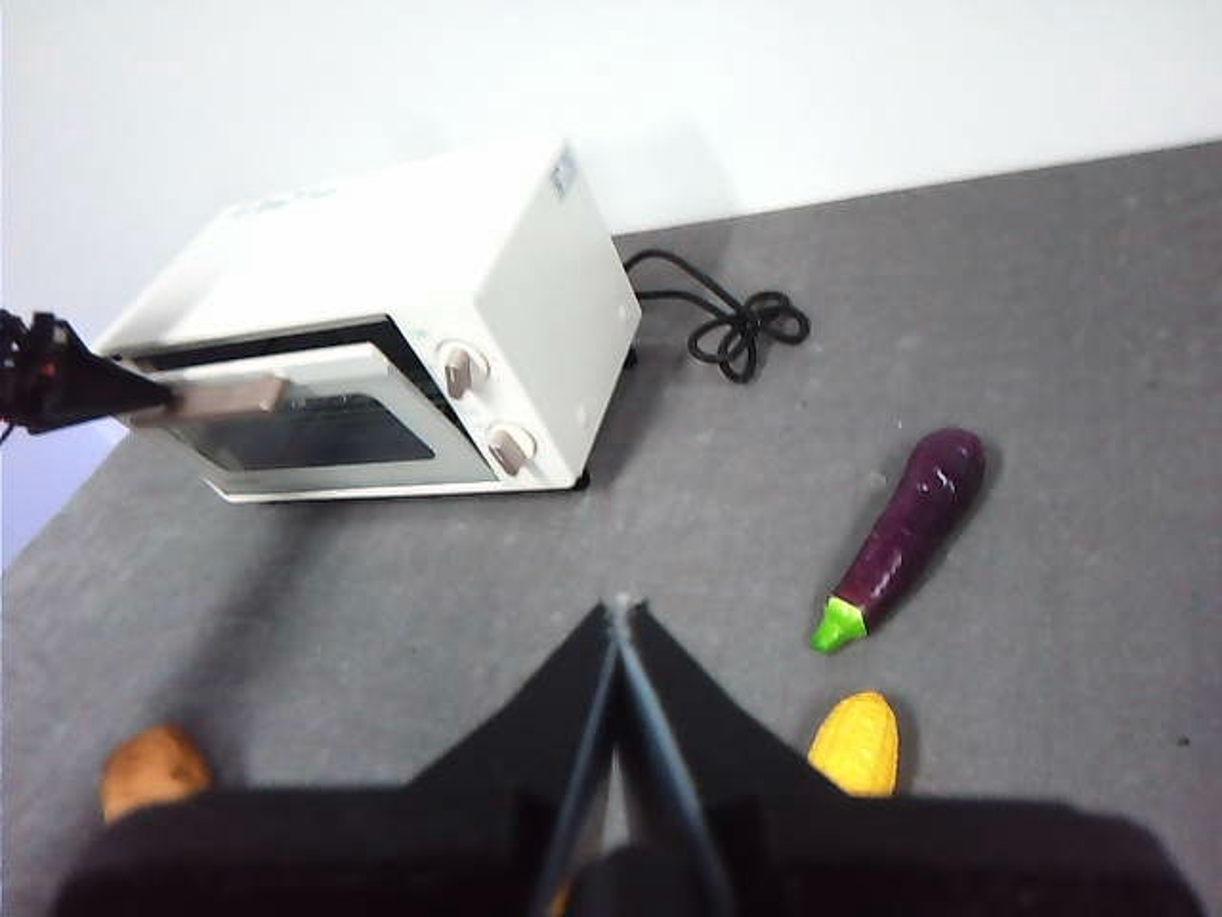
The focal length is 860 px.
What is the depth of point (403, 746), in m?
0.56
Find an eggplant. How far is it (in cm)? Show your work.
Position in the image: (944, 472)
Opposite edges: (847, 643), (967, 432)
Size in pixels = sqrt((967 - 847)^2 + (643 - 432)^2) = 243 px
True size ≈ 15.1 cm
Distance = focal length * true size / size in pixels = 860 * 15.1 / 243 = 53.4 cm
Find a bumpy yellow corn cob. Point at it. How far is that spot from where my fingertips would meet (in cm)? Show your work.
Where the fingertips would meet: pixel (625, 622), depth ≈ 13.4 cm
Bumpy yellow corn cob: pixel (854, 749), depth ≈ 41.5 cm
Forward = object depth - fingertip depth = 41.5 - 13.4 = 28.1 cm
Right of the fingertips ≈ 11.0 cm
Down from the fingertips ≈ 11.5 cm
Distance = sqrt(forward^2 + right^2 + down^2) = sqrt(28.1^2 + 11.0^2 + 11.5^2) = 32.3 cm
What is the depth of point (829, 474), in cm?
59.1
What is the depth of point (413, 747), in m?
0.55
